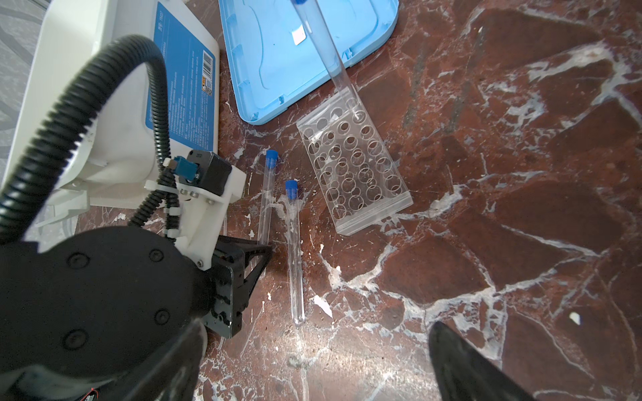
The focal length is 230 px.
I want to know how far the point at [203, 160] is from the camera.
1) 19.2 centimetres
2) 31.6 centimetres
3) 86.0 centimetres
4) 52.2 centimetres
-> 1)
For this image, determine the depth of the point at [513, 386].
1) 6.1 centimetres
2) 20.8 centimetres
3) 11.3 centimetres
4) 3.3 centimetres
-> 1)
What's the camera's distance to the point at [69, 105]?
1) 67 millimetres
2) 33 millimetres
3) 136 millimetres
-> 1)
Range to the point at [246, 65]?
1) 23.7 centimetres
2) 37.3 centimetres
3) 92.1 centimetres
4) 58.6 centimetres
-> 2)
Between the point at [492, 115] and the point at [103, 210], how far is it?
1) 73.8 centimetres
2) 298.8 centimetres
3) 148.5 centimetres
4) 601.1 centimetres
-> 1)
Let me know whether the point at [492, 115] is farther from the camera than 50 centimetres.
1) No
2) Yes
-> 1)
